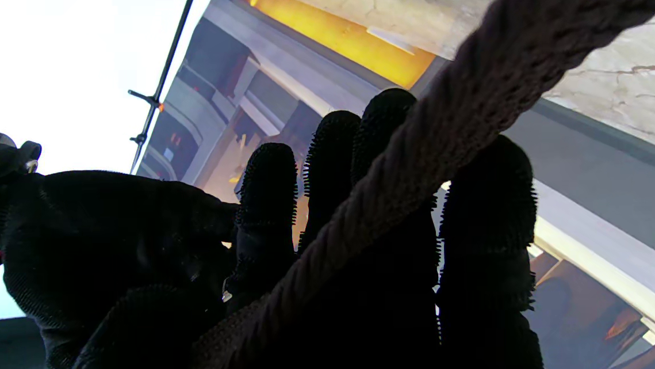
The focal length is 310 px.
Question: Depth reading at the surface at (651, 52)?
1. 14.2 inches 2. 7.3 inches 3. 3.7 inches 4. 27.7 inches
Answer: 2

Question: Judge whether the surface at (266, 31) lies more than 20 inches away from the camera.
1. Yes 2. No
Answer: 1

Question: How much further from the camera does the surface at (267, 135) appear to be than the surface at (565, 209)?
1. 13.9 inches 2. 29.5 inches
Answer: 1

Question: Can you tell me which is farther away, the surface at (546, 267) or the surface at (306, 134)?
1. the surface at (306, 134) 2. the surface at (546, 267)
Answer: 1

